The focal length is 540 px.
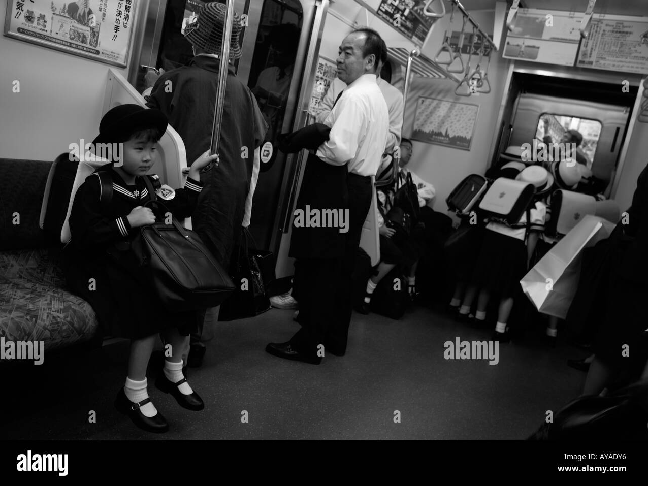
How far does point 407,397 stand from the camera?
3317 mm

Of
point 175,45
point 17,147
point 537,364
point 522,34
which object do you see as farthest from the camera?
point 522,34

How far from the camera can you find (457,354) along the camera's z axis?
437 cm

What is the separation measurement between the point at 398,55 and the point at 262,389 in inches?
141

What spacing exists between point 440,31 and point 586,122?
1946mm

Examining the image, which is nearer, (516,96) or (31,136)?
(31,136)

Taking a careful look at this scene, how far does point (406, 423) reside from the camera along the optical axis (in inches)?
117

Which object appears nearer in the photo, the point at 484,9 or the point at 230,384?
the point at 230,384

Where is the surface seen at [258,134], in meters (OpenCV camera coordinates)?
(-0.36, -0.60, 3.00)

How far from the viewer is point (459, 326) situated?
516cm

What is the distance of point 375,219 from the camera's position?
3795 millimetres

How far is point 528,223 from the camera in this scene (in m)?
4.83

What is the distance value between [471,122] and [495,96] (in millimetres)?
387

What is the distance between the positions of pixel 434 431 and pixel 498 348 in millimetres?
1976

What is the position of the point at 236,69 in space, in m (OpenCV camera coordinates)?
(-0.61, -1.20, 3.77)

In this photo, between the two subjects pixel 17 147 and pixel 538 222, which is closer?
pixel 17 147

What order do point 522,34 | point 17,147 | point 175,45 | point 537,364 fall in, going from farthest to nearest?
point 522,34
point 537,364
point 175,45
point 17,147

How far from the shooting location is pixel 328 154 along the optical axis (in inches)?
124

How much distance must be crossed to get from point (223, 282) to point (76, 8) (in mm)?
1546

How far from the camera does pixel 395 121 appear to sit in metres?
4.93

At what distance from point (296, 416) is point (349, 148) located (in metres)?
1.51

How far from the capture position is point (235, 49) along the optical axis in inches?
108

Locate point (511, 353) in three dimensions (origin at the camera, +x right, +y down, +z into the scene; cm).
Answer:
(160, 94, 466)
